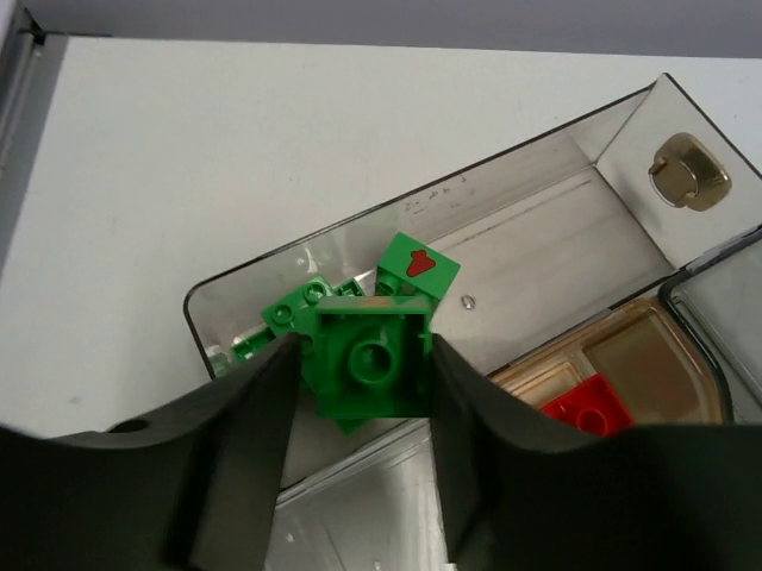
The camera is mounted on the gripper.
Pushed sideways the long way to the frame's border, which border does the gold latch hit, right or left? left
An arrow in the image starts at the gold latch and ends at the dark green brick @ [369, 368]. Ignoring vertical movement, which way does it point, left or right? left
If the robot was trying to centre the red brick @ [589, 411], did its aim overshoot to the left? yes
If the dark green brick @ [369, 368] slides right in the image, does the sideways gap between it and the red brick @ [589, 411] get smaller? yes
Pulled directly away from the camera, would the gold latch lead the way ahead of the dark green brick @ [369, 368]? yes
